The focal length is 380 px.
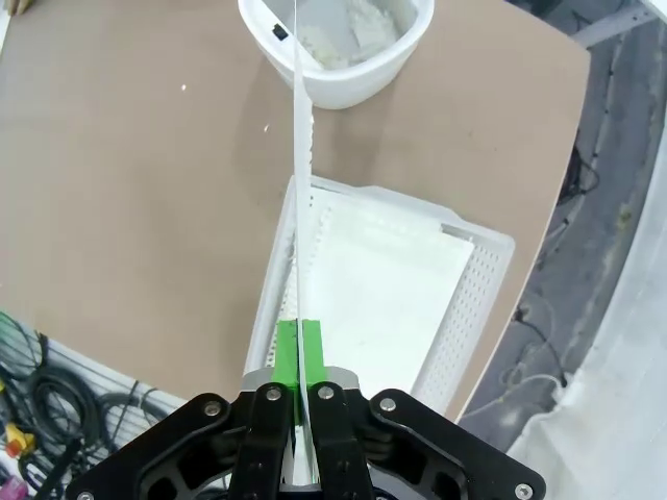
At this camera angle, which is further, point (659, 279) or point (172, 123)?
point (659, 279)

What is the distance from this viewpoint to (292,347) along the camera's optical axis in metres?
0.132

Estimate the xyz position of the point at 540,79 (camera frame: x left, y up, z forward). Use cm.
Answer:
(-23.7, 20.6, 35.6)

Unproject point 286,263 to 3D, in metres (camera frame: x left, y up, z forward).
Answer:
(0.049, -0.004, 0.391)

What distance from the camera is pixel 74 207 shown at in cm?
39.6

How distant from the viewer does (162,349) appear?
0.439 m

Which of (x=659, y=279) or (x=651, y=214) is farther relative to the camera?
(x=651, y=214)

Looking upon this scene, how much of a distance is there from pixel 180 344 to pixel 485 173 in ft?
1.341

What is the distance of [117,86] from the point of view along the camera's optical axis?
1.185 feet

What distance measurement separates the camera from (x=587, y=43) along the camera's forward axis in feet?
2.138

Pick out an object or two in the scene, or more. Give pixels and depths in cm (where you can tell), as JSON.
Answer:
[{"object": "sheet", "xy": [303, 177]}, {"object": "basket", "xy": [482, 278], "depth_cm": 36.3}, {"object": "open white bin", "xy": [313, 89]}]

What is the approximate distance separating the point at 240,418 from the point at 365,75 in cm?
23.5

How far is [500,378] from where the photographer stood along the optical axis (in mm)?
1399

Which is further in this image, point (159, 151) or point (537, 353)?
point (537, 353)

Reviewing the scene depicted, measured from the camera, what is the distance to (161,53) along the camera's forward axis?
0.353 metres

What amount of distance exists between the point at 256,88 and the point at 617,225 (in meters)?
1.529

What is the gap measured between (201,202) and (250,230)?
0.063 m

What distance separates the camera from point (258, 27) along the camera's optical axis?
0.761ft
